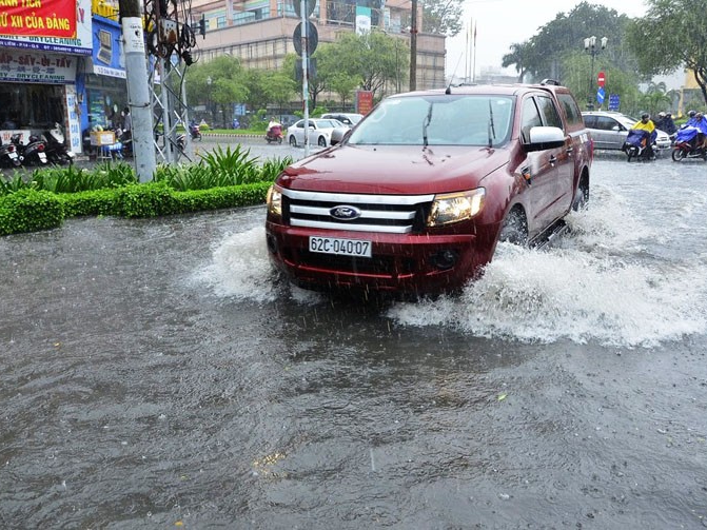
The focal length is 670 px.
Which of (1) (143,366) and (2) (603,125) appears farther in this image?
(2) (603,125)

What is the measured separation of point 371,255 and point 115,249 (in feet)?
13.6

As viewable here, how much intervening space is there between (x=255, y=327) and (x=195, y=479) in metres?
2.03

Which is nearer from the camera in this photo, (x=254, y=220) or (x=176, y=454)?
(x=176, y=454)

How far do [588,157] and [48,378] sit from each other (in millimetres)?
6656

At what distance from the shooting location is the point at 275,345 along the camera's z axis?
4516 millimetres

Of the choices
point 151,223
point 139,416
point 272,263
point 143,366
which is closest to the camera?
point 139,416

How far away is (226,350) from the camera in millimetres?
4439

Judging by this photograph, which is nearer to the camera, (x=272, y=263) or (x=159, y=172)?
(x=272, y=263)

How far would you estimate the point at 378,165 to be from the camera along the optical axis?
16.1 ft

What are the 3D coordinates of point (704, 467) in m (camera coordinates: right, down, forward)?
(1.56, 0.90, 2.94)

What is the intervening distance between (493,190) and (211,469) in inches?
109

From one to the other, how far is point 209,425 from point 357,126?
370cm

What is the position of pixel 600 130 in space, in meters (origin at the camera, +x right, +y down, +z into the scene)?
(9.01, -4.93, 24.18)

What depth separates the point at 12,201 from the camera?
335 inches

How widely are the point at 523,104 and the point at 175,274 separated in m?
3.62

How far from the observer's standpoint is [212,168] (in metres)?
11.2

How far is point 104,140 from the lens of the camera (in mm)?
20980

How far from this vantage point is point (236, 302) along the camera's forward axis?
546 centimetres

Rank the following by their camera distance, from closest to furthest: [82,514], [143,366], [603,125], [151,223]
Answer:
[82,514] < [143,366] < [151,223] < [603,125]

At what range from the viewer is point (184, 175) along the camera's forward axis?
35.0ft

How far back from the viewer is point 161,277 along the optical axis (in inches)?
249

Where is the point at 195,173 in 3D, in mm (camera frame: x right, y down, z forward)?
(-2557, -1484, 10813)
